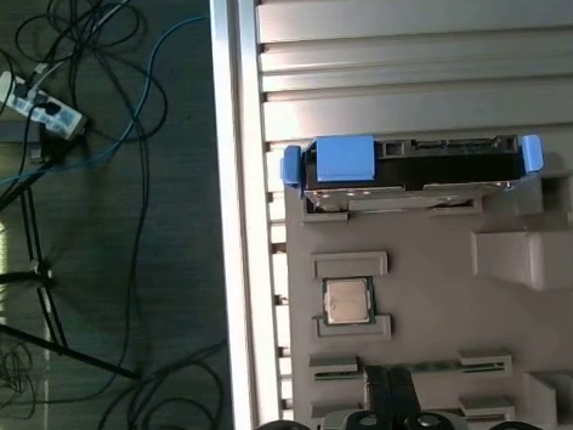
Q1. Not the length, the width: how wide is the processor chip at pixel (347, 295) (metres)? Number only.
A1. 0.033

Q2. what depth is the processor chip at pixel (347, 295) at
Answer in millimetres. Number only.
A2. 356

